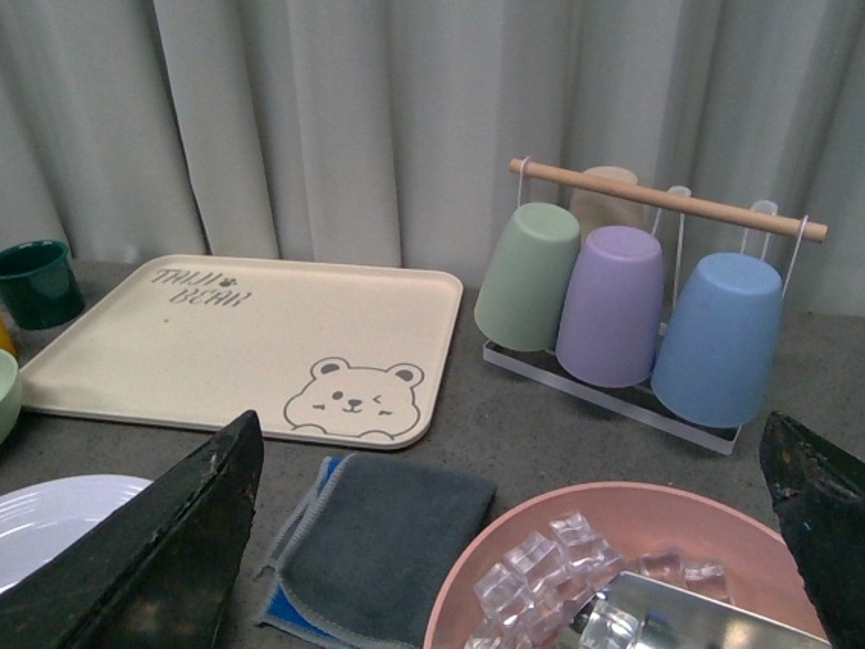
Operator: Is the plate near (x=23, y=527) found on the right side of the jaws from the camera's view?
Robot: no
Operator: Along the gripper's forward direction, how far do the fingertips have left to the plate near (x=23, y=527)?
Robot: 18.6 centimetres
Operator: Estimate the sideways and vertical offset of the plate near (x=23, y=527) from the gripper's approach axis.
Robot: left 28.7 centimetres; down 26.2 centimetres
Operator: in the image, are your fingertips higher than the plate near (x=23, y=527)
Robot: yes
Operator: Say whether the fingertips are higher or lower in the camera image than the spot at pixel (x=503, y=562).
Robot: higher
